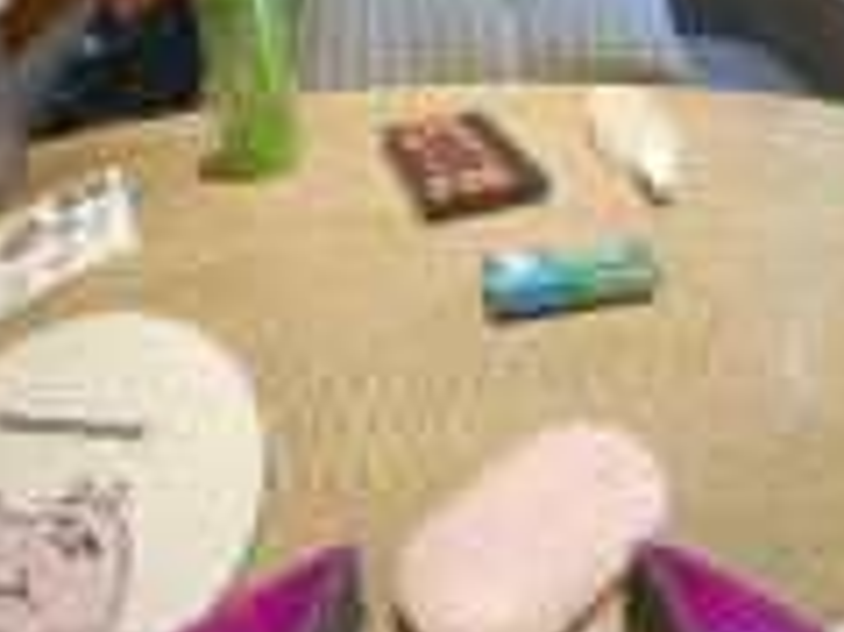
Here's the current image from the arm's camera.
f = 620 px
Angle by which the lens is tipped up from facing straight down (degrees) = 49 degrees
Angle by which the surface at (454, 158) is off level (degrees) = 1 degree
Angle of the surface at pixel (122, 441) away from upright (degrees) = 90 degrees
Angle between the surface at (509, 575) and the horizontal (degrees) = 6 degrees
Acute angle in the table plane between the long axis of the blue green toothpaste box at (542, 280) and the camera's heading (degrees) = 89 degrees
